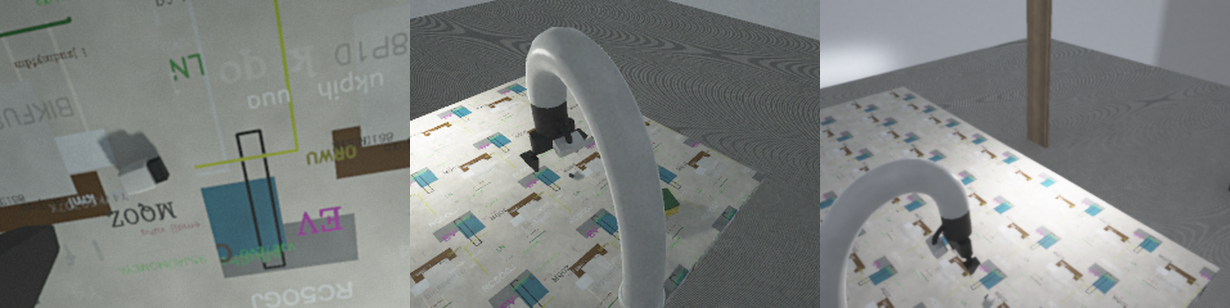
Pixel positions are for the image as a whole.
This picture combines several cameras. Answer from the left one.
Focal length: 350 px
Operator: What's farther from the viewpoint: the plug @ (x=143, y=175) or the surface at (x=96, y=288)?
Robot: It's the surface at (x=96, y=288).
Operator: Distance from the surface at (x=11, y=134) to the plug @ (x=143, y=175)? (in millimeters) Roughly is fine.
Robot: The distance is about 82mm.
Operator: Guess how far the surface at (x=104, y=18) is from the lens. (in millimeters) Roughly is fine.
Robot: Estimated at 184mm.
Operator: Give the depth of the surface at (x=11, y=134) relative to the camera. (in millimeters) Roughly is fine.
Robot: It's about 219mm away.
Operator: What is the depth value of the surface at (x=257, y=253)? (in millimeters) Roughly is fine.
Robot: The camera is 234mm from the surface at (x=257, y=253).
